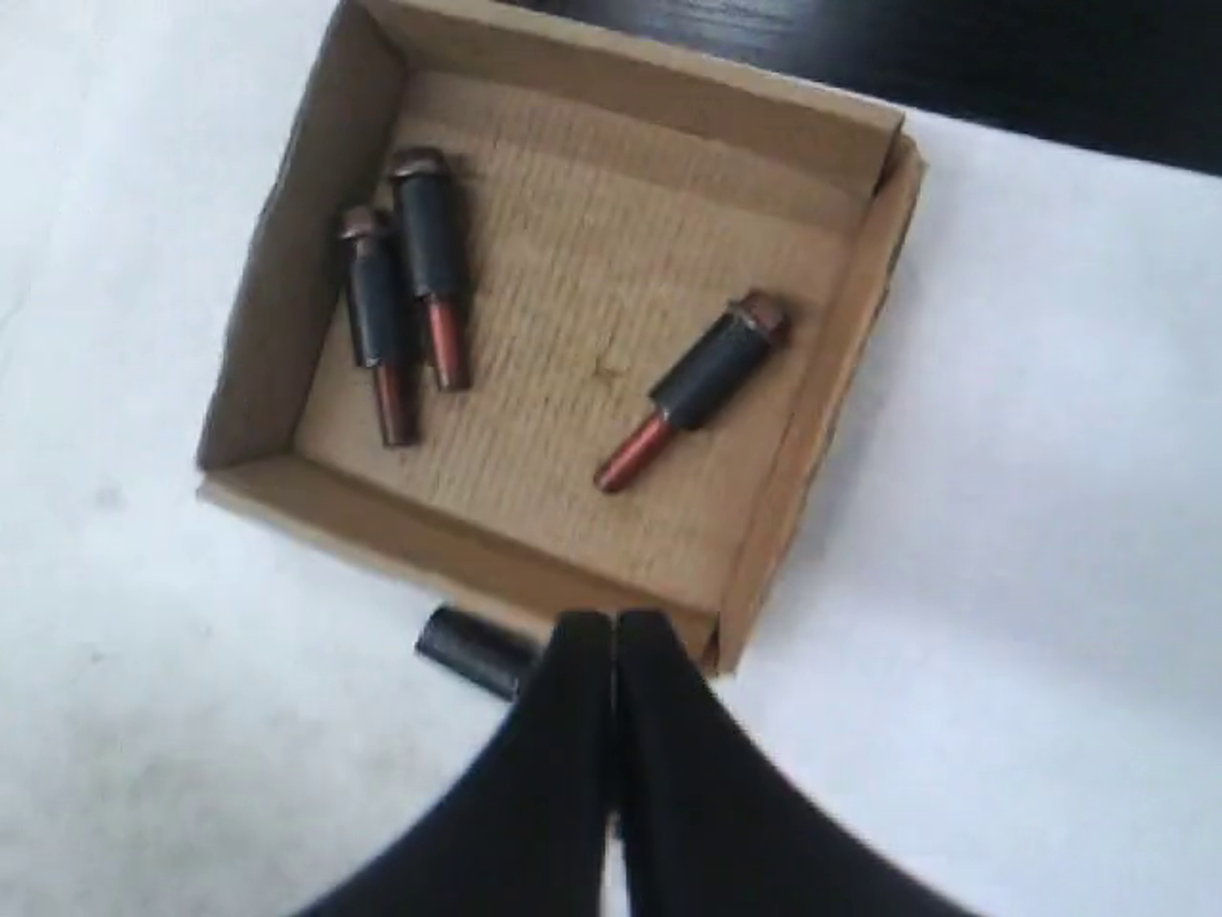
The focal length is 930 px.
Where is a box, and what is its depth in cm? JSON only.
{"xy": [646, 180], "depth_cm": 28.3}
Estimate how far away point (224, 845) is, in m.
0.314
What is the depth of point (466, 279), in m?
0.290
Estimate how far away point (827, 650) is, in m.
0.277
